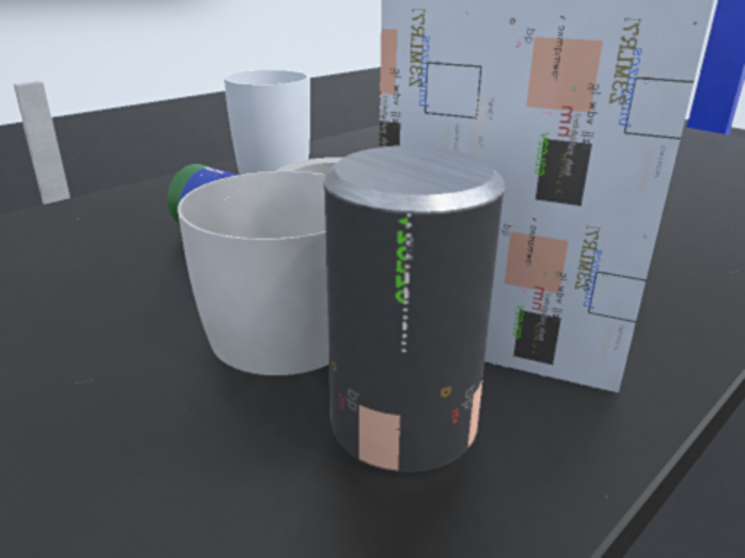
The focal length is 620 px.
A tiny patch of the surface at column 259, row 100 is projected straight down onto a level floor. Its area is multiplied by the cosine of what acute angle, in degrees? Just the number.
89

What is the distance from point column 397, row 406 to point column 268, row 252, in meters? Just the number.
0.092

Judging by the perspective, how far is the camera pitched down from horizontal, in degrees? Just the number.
28

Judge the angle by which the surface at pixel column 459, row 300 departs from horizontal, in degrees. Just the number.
90

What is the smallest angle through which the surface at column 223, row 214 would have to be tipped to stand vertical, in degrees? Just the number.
2

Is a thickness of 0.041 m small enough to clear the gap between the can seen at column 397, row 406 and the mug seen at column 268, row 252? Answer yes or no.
no

